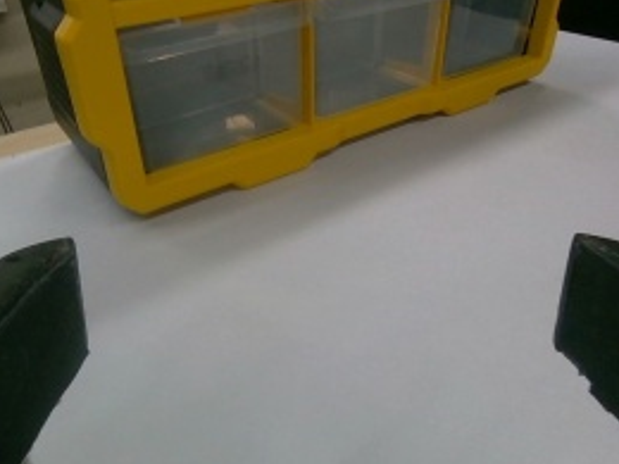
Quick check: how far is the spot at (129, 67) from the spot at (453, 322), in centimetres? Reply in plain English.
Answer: The distance separating the spot at (129, 67) and the spot at (453, 322) is roughly 20.0cm.
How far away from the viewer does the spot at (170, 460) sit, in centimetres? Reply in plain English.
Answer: The spot at (170, 460) sits 17.4cm from the camera.
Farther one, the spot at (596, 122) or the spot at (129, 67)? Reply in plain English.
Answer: In terms of distance to the camera, between the spot at (596, 122) and the spot at (129, 67) the larger belongs to the spot at (596, 122).
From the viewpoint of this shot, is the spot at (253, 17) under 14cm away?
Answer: nope
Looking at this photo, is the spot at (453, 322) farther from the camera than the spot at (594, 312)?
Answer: yep
